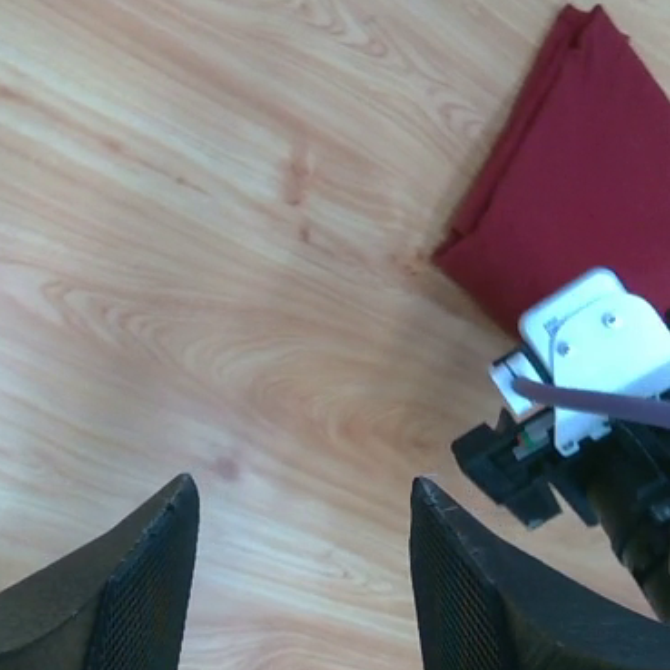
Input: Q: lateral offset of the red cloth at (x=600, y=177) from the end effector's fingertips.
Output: 7.6 in right
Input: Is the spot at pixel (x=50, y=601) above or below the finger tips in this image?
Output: below
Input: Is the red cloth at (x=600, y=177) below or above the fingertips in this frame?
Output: above
